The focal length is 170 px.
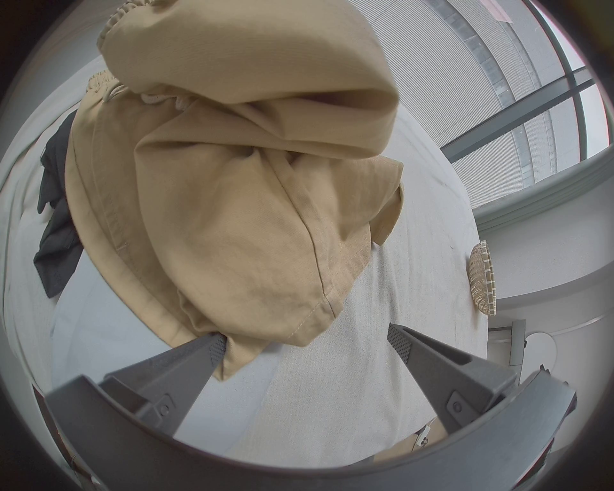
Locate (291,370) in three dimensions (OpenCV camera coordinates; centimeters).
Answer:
(-1.3, 10.7, 12.1)

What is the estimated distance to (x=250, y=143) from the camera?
0.073 m

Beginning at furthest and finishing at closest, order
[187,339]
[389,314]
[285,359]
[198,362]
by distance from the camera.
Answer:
[389,314] > [285,359] > [187,339] > [198,362]

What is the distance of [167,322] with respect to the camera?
72 mm

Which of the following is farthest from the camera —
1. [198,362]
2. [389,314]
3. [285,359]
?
[389,314]

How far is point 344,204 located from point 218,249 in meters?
0.112

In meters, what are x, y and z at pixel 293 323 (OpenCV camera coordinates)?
(-0.008, 0.047, 0.093)

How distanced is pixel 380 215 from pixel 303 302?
0.139 metres

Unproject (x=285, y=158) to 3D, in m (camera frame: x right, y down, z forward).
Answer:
(-0.013, -0.053, 0.093)

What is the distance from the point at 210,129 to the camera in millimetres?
63

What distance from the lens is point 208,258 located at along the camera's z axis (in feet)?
0.231

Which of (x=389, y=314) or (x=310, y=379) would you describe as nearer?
(x=310, y=379)

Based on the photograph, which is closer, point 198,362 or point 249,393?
point 198,362

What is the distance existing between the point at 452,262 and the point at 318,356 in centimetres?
45.4

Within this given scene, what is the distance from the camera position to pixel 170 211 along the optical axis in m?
0.063

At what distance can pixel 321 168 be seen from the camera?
115 mm

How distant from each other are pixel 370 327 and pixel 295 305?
0.418 ft

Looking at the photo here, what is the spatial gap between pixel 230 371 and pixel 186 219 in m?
0.091

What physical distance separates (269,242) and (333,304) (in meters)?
0.067

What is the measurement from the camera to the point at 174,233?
64 mm

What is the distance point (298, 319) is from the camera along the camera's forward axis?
0.312 feet

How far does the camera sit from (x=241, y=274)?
0.078 metres
